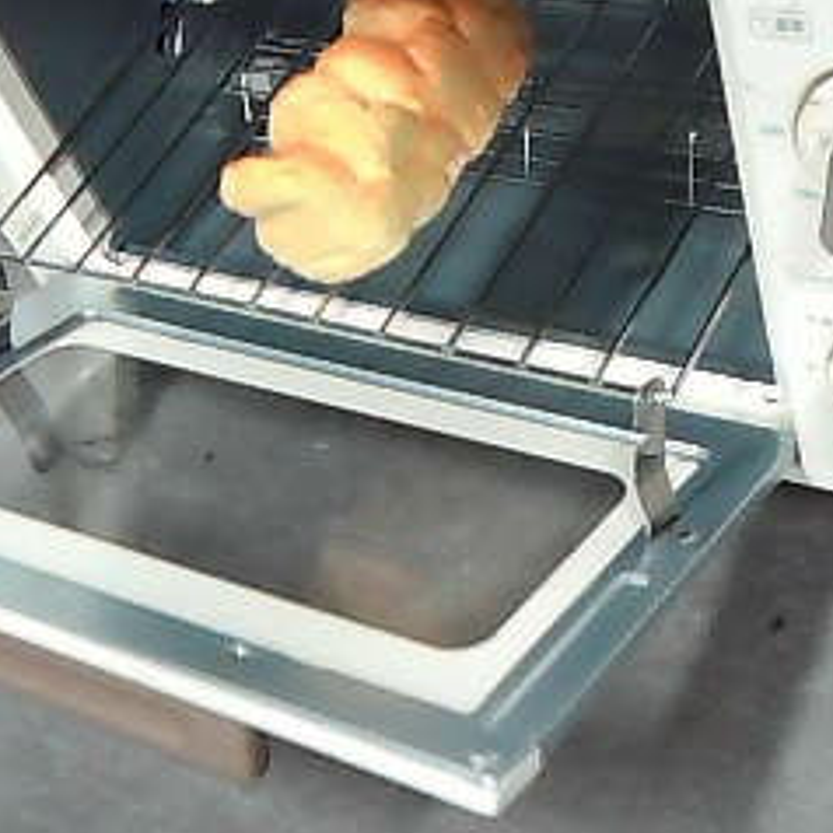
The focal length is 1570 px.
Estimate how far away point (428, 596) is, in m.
0.496
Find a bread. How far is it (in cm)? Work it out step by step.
Position in the image: (376, 131)
Endpoints: (320, 59), (463, 165)
Span in pixels = √((463 − 320)² + (165 − 59)²) = 178 px
Physical span ≈ 4.9 cm
Depth = focal length × physical span / span in pixels = 1570 × 4.9 / 178 = 43.2 cm
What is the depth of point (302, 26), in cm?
59.6
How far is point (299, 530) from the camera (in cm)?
52.7
